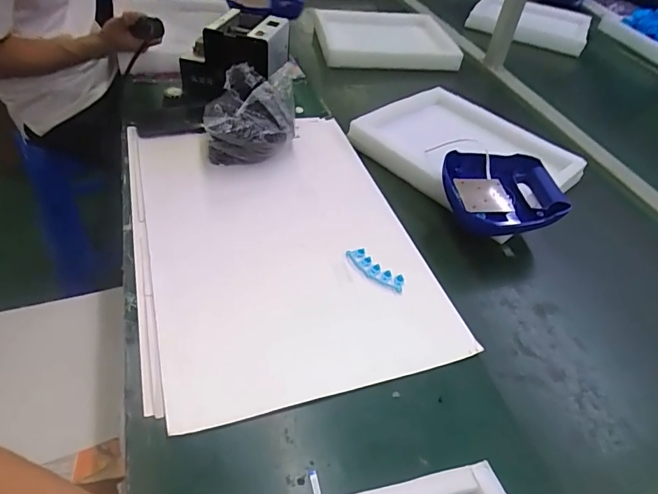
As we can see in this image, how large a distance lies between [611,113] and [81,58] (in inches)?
60.82

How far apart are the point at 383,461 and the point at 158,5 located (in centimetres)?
108.6

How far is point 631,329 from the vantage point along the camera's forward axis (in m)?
0.739

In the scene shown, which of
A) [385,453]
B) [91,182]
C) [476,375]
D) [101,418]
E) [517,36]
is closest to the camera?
[385,453]

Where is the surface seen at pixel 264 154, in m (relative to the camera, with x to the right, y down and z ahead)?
(-0.108, -0.155, 0.768)

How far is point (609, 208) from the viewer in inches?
33.30

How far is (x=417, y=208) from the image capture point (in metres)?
0.820

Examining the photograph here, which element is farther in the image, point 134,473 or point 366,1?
point 366,1

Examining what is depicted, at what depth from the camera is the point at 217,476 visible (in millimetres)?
436

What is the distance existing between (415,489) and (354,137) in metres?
0.615

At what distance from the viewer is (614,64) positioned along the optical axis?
1.423 m

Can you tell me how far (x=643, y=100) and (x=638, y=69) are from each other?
0.323ft

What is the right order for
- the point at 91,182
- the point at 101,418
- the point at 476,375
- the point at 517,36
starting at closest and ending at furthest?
the point at 476,375 → the point at 101,418 → the point at 517,36 → the point at 91,182

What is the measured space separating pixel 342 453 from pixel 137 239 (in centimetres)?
39.8

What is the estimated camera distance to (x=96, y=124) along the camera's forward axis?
39.15 inches

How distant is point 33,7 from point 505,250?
101.5 cm

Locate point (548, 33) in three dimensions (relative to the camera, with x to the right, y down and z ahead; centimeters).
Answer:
(59.3, -57.7, 122.9)

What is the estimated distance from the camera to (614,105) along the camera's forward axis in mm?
1476

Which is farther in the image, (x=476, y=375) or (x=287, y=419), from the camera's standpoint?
(x=476, y=375)

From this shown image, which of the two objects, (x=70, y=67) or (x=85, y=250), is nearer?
(x=70, y=67)

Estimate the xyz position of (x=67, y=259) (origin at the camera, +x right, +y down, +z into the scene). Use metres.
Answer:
(-1.043, 0.048, 1.819)

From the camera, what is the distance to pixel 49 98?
97.4 centimetres

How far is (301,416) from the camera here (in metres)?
0.494
